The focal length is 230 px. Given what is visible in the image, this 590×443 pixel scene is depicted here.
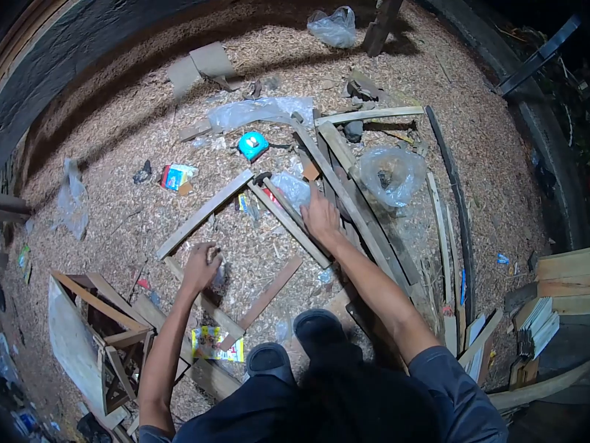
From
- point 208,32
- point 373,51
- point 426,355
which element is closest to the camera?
point 426,355

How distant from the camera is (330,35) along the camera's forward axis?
2.017ft

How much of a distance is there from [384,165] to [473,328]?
649mm

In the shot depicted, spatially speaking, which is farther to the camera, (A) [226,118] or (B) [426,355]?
(A) [226,118]

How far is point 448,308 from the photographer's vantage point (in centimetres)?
58.4

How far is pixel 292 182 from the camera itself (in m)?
0.61

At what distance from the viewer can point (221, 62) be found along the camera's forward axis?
59.9 cm

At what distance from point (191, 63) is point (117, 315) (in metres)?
0.82

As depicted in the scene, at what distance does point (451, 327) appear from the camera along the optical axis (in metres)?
0.55

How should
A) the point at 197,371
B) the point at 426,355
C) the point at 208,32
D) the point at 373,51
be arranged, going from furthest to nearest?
the point at 373,51
the point at 208,32
the point at 197,371
the point at 426,355

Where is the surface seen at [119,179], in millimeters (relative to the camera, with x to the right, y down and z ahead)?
(-583, -139, 581)

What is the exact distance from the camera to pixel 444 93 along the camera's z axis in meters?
0.71

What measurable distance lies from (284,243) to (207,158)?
33.7 cm

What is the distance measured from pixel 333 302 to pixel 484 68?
1.84 metres

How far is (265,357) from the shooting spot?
19.78 inches

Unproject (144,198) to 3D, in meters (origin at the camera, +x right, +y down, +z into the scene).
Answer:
(-0.456, -0.070, 0.577)

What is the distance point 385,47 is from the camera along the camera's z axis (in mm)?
708

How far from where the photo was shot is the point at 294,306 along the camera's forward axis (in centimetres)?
58.0

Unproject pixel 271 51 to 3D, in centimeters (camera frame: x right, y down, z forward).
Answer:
(-8.0, -60.0, 63.7)

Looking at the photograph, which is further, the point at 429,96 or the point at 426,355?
the point at 429,96

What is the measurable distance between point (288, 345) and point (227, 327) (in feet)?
0.56

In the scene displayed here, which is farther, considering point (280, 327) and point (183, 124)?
point (183, 124)

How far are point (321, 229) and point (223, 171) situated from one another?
333 millimetres
